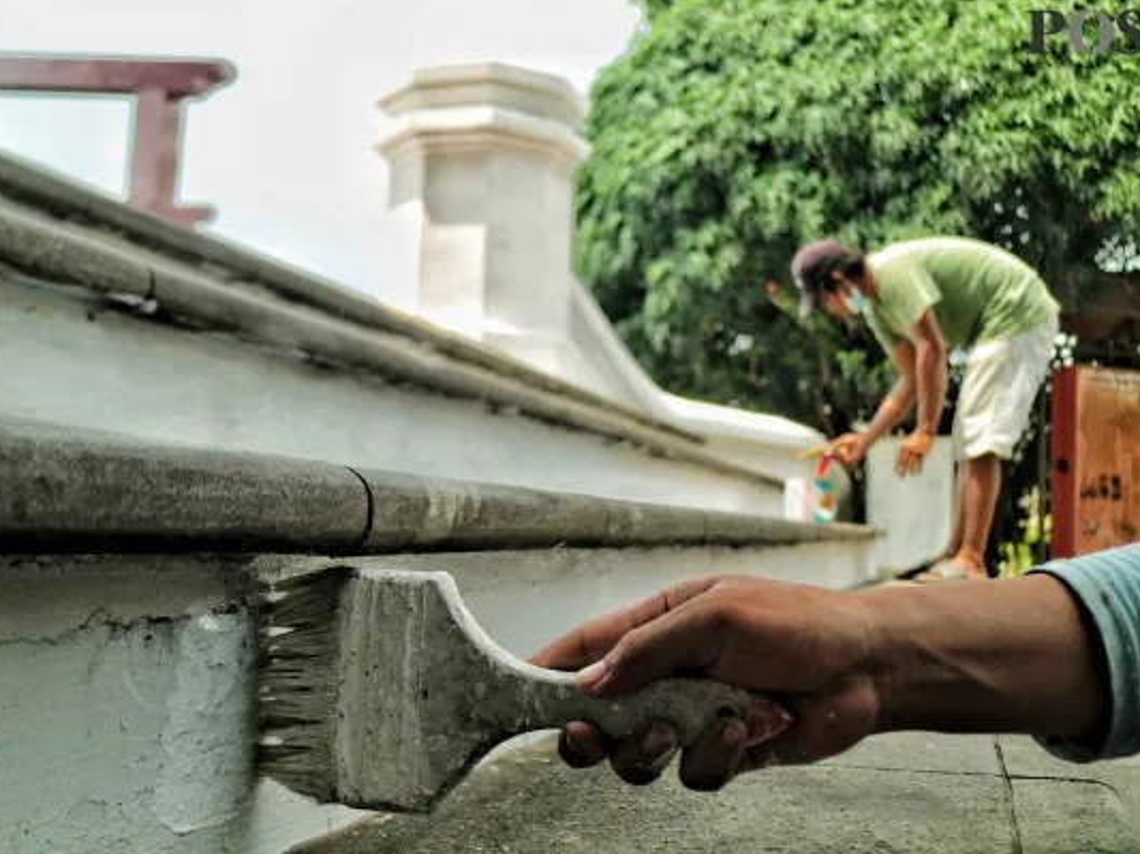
The overall length of the paintbrush bristle works out to 9.9 cm.
The wooden brush handle appears at a camera distance of 71.0 cm.
